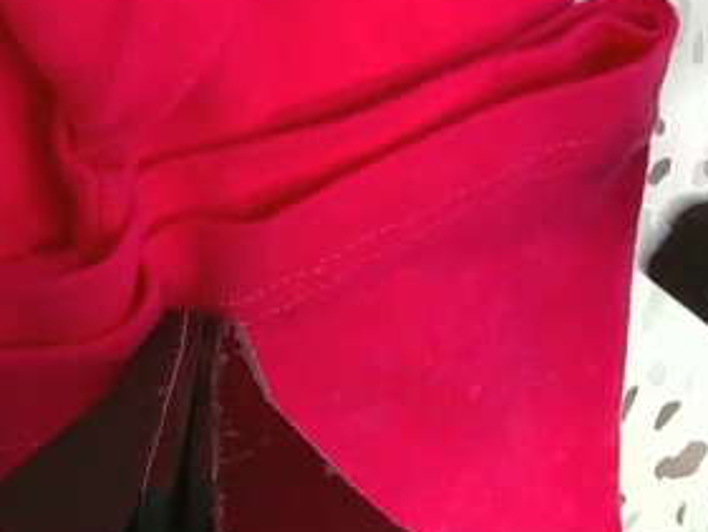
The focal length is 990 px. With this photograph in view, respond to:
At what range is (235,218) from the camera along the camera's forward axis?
0.461 feet

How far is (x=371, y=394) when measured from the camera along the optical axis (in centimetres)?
17.7

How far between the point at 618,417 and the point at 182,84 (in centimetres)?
15.0

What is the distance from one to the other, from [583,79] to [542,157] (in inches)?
0.62

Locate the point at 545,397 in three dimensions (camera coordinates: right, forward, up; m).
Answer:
(0.040, 0.214, -0.027)

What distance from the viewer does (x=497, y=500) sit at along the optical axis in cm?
21.6

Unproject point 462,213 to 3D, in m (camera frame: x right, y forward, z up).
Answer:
(0.018, 0.171, 0.009)

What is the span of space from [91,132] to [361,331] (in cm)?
6.7

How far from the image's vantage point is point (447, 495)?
203mm

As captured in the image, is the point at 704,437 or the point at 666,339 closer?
the point at 666,339

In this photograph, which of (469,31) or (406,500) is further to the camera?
(406,500)

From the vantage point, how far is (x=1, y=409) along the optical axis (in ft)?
0.406

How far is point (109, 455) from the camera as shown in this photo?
91 millimetres

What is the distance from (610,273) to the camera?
8.28 inches

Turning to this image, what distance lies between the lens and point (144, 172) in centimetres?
13.0

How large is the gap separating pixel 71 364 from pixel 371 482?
0.075 m

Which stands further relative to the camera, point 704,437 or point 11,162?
point 704,437

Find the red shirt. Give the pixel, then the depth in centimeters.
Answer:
[278,228], 14.4 centimeters
